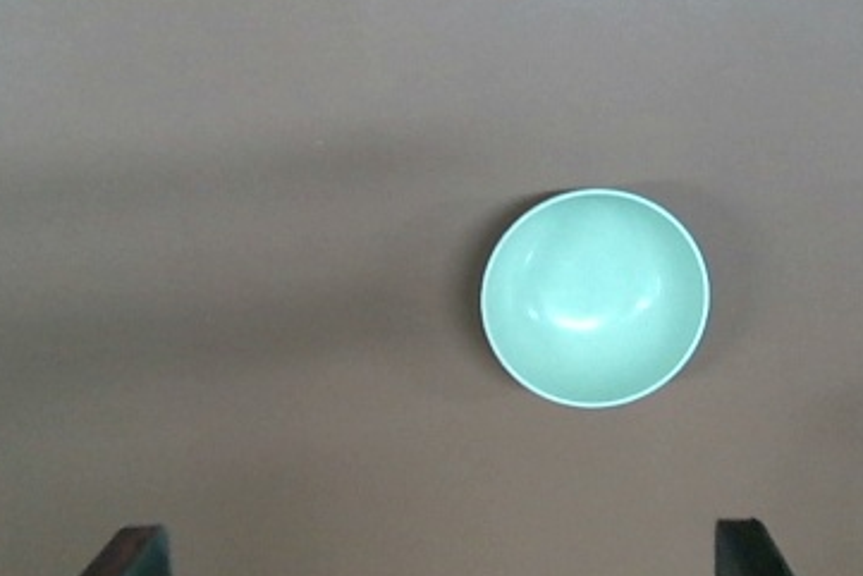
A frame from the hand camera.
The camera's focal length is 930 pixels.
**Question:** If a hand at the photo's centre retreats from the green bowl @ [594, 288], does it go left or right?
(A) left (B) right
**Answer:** A

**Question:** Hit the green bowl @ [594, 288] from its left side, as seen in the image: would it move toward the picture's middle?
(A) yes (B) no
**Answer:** B

